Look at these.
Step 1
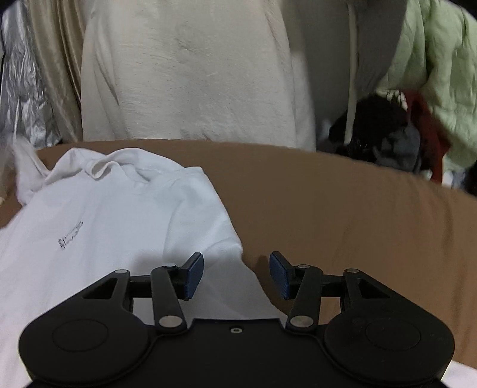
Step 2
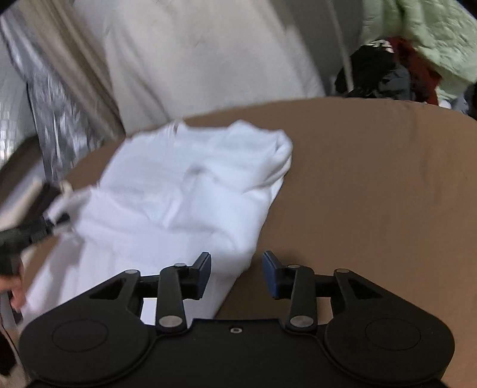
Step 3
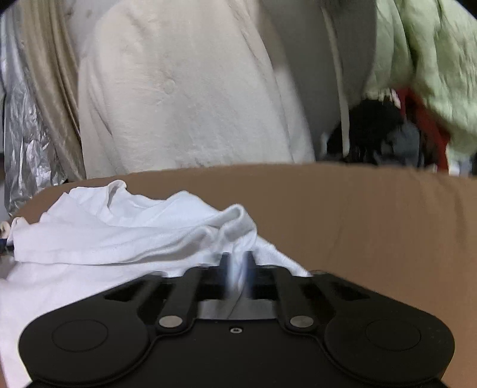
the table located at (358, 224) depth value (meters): 0.18
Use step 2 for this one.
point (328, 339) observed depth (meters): 0.05
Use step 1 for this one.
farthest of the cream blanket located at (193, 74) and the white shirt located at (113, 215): cream blanket
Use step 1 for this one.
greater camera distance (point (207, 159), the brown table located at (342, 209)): point (207, 159)
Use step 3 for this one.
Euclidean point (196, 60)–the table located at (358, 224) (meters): 0.47
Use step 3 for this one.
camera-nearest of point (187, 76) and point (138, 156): point (187, 76)
